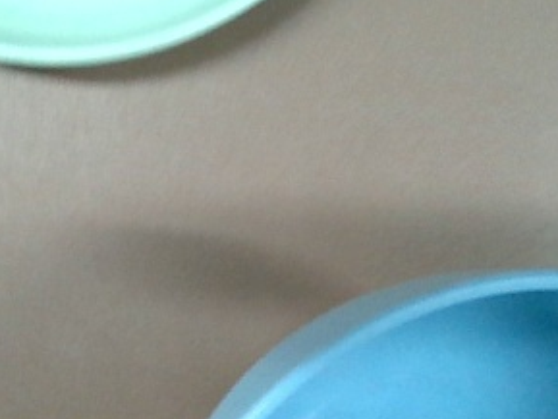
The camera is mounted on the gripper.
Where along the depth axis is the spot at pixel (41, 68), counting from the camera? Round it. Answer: ~23 cm
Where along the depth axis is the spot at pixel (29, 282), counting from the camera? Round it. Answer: ~23 cm
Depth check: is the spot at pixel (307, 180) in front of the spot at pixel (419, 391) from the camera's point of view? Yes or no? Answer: No
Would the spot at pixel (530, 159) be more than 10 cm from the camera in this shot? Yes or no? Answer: Yes
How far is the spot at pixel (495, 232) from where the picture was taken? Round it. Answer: ~25 cm
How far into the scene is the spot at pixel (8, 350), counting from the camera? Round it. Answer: ~23 cm
